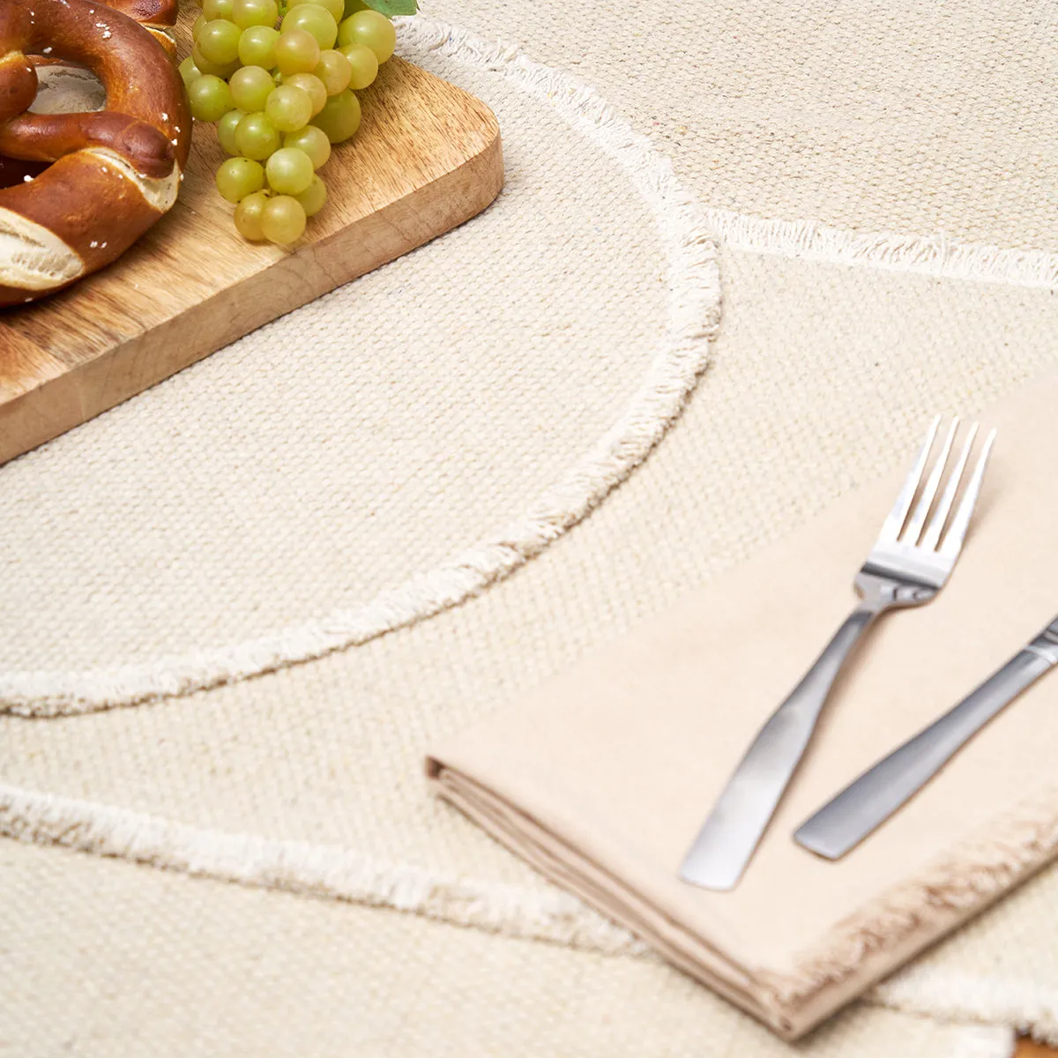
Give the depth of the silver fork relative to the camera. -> The silver fork sits about 60.7 cm away.
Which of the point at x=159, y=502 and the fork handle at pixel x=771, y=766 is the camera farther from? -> The more distant is the point at x=159, y=502.
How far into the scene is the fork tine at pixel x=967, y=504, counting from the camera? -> Close to 62.2 cm.
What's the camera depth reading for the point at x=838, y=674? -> Roughly 58.2 cm from the viewpoint.
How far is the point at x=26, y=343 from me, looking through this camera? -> I'd say 73.1 cm.
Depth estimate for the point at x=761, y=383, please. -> Close to 72.7 cm.
